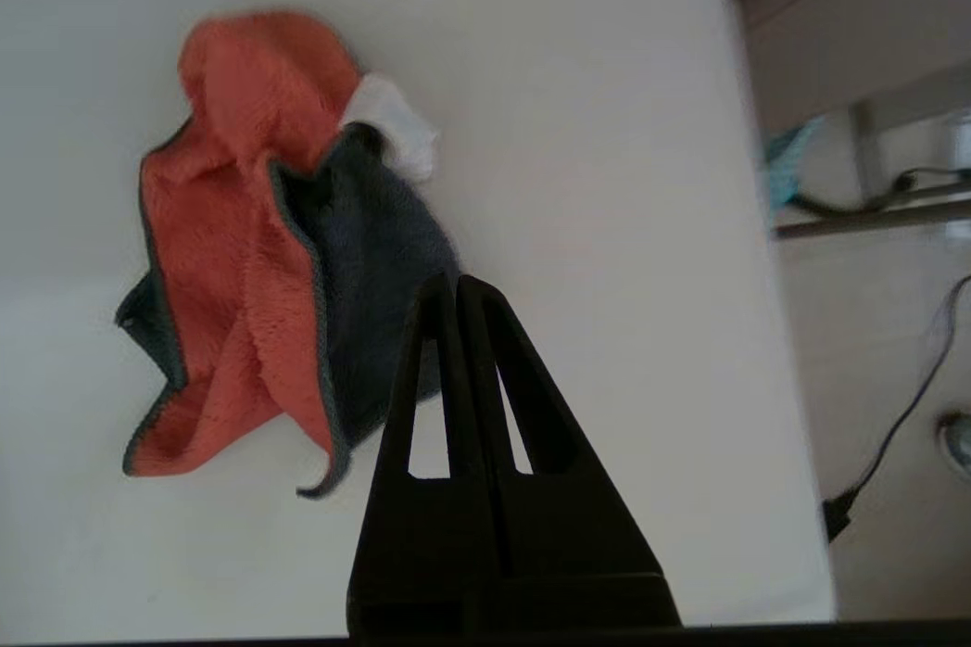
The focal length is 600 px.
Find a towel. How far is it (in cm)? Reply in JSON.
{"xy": [256, 257], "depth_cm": 22.2}
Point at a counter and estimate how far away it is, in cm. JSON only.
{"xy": [610, 257], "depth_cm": 26.1}
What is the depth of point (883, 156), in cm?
106.0
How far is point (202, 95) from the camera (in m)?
0.230
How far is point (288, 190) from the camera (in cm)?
21.7
